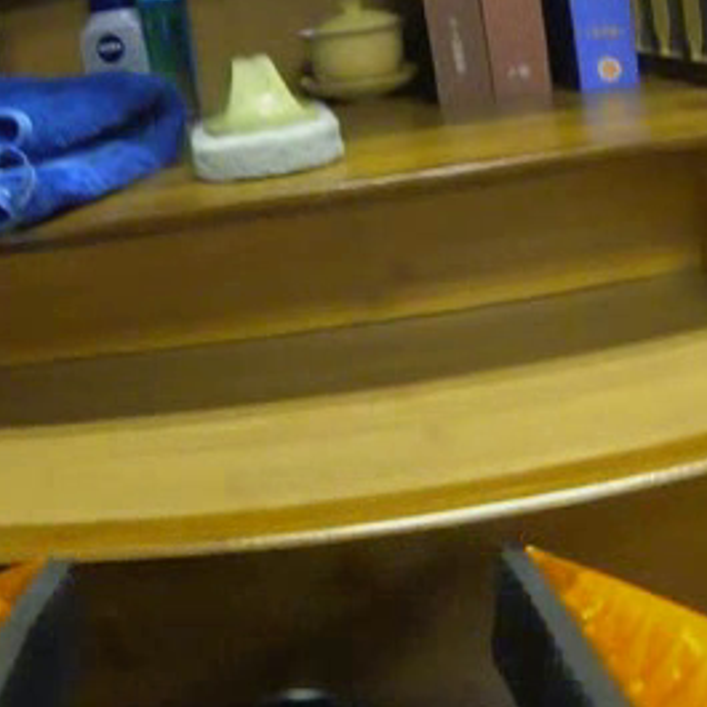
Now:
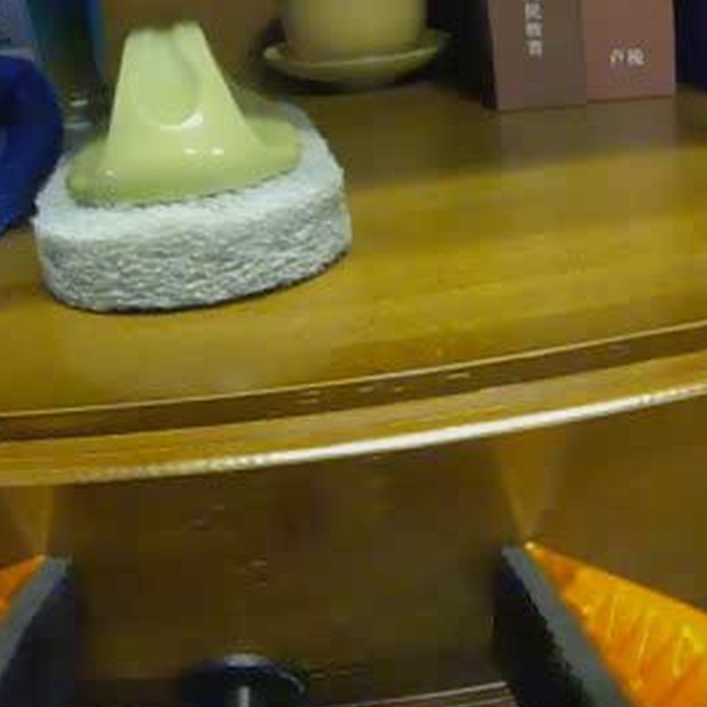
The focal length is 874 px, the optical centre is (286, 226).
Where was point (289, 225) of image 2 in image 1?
[314, 139]
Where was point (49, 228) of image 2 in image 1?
[199, 146]
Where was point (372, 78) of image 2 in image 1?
[369, 94]
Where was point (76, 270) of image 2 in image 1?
[213, 163]
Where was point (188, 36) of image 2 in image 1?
[261, 60]
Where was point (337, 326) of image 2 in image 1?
[346, 180]
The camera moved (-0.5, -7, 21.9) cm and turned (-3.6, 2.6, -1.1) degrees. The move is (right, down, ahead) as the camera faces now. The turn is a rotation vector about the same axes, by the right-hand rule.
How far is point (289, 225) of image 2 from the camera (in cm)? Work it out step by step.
Same point in image 1: (314, 139)
Lens distortion: too large to triangulate
Estimated depth ~ 18.2 cm
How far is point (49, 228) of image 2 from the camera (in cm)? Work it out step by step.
Same point in image 1: (199, 146)
Lens distortion: too large to triangulate
Estimated depth ~ 18.6 cm
